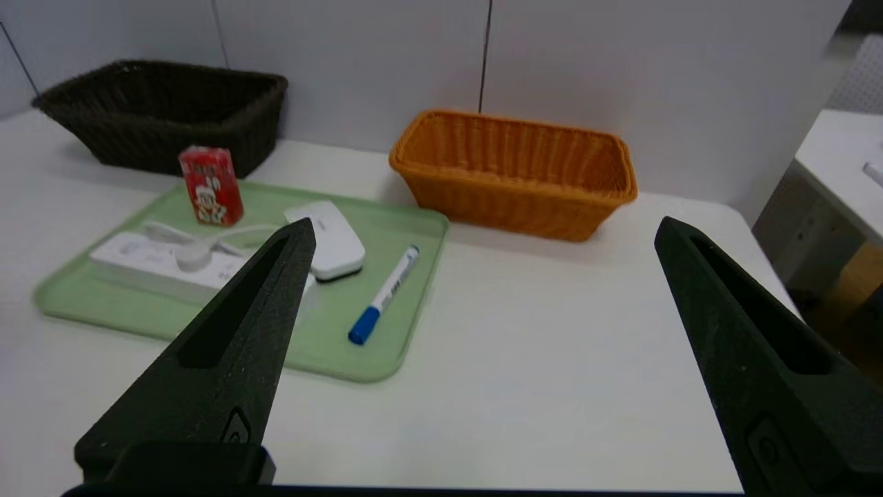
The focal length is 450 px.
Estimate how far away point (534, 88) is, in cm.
62.0
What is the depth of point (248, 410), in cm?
7.9
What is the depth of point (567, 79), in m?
0.605
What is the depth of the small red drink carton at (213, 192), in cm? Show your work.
Actual span ≈ 9.4 cm
Opposite edges: (201, 147), (222, 225)
Span in pixels = √((222 - 201)² + (225 - 147)²) = 81 px
Distance from the camera = focal length · actual span / span in pixels = 450 · 9.4 / 81 = 52.2 cm
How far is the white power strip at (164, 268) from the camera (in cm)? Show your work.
Actual span ≈ 5.1 cm
Opposite edges: (159, 293), (171, 243)
Span in pixels = √((171 - 159)² + (293 - 243)²) = 51 px
Distance from the camera = focal length · actual span / span in pixels = 450 · 5.1 / 51 = 45.0 cm
